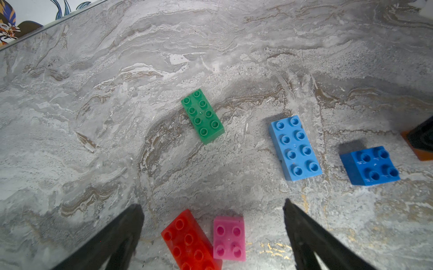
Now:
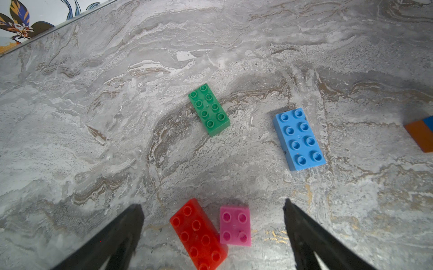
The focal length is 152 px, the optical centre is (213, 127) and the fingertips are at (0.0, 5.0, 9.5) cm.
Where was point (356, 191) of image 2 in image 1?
[353, 201]
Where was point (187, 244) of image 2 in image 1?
[180, 260]
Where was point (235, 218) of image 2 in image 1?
[229, 232]
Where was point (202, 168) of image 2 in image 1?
[195, 177]
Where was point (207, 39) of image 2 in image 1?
[202, 42]
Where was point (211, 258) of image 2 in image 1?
out of view
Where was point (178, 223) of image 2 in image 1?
[170, 238]
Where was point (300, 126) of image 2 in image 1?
[296, 134]
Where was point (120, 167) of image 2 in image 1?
[110, 176]
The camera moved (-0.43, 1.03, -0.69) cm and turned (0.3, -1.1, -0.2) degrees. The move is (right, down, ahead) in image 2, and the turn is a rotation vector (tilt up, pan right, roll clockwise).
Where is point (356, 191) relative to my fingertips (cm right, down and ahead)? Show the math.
Same point in image 1: (353, 201)
Lens distortion: small
Corrected for the turn = (353, 201) rotated by (-0.3, 1.1, 0.2) degrees = (359, 204)
Disparity in y = 204 - 191 = 13 px
Pixels from centre = 204 - 127 = 77 px
Depth = (focal length * move down - pixels from centre * move ahead) / disparity = (152 * 1.03 - 77 * (-0.69)) / 13 = (156.56 - (-53.13)) / 13 = 209.69 / 13 = 16.1 cm
Right of the camera ≈ 15.3 cm
Down from the camera ≈ 6.4 cm
From the fingertips = (right, down, depth) - fingertips = (15.3, 6.4, 16.1) - (0.0, 5.0, 9.5) = (15.3, 1.4, 6.6) cm
Between the fingers? no
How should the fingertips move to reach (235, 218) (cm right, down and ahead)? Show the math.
Same point in image 1: (229, 232)
Lens distortion: small
Corrected for the turn = (229, 232) rotated by (-0.3, 1.1, 0.2) degrees = (232, 233)
Disparity in y = 233 - 218 = 15 px
Pixels from centre = 233 - 127 = 106 px
Depth = (focal length * move down - pixels from centre * move ahead) / disparity = (152 * 1.03 - 106 * (-0.69)) / 15 = (156.56 - (-73.14)) / 15 = 229.7 / 15 = 15.3 cm
Right of the camera ≈ 2.2 cm
Down from the camera ≈ 8.6 cm
From the fingertips = (right, down, depth) - fingertips = (2.2, 8.6, 15.3) - (0.0, 5.0, 9.5) = (2.2, 3.6, 5.8) cm
Between the fingers? no
